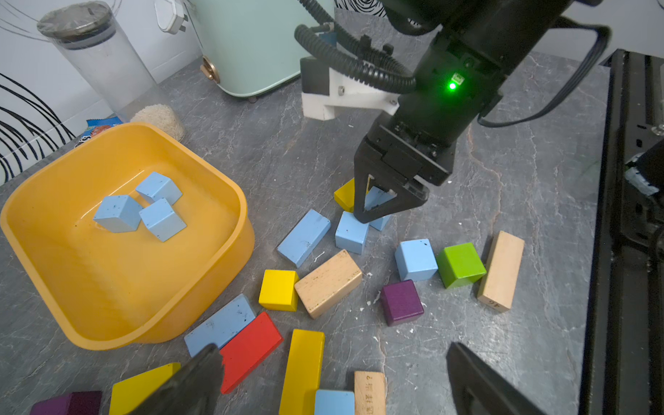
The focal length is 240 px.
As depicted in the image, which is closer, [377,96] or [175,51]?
[377,96]

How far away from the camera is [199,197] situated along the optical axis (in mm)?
317

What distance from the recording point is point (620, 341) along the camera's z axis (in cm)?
20.9

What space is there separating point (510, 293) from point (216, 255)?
26.8cm

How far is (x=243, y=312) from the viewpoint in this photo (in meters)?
0.229

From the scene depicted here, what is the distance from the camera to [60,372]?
22.5 centimetres

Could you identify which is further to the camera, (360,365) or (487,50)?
(360,365)

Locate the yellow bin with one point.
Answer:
(35, 233)

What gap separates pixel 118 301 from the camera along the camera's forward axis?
0.250 m

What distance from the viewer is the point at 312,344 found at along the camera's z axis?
0.212 metres

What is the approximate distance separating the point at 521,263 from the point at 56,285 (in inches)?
17.34

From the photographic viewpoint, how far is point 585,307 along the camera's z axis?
8.95 inches

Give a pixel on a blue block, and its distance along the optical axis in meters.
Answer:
[333,407], 0.175 meters

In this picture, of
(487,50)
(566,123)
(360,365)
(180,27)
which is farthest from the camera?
(566,123)

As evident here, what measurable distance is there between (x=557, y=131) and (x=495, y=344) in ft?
1.020

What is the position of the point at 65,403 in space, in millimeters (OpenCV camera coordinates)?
(-207, 143, 187)

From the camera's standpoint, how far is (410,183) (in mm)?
194

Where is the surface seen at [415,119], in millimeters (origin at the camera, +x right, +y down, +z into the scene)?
(62, -61, 180)

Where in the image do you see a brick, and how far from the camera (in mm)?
(304, 237), 267 mm

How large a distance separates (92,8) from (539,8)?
1.338 feet
